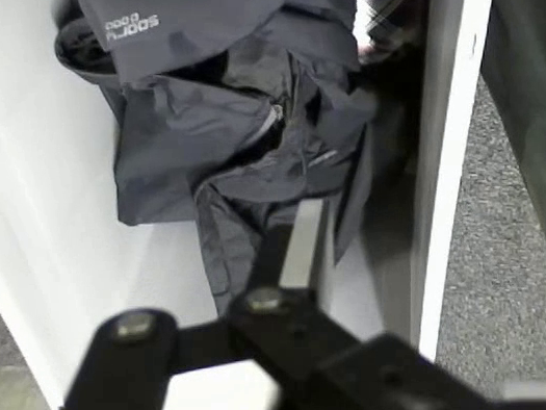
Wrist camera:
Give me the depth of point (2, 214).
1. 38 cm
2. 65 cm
2
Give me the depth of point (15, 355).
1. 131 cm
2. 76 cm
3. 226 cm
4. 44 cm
3
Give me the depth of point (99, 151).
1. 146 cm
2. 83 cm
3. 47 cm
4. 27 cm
2
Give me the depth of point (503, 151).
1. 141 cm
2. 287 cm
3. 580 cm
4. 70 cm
1
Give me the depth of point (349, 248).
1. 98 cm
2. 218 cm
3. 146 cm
1
